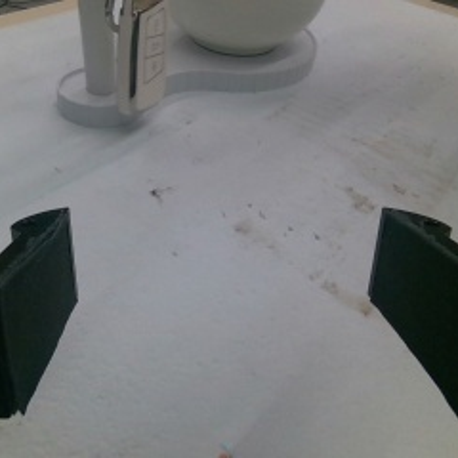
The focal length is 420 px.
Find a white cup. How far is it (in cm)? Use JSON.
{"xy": [241, 27], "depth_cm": 29.4}
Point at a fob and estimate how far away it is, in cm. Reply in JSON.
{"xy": [134, 100], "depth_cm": 24.6}
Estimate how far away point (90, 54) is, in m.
0.256
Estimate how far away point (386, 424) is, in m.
0.151
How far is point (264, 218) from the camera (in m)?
0.221
